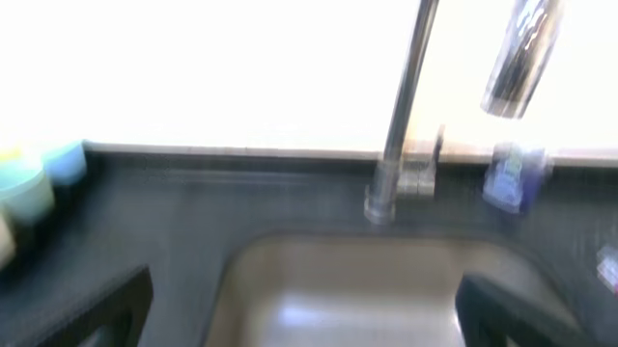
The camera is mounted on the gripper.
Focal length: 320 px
(1) Find a faucet. Give the pixel, then the depth in cm.
Solution: (401, 125), 42.8 centimetres
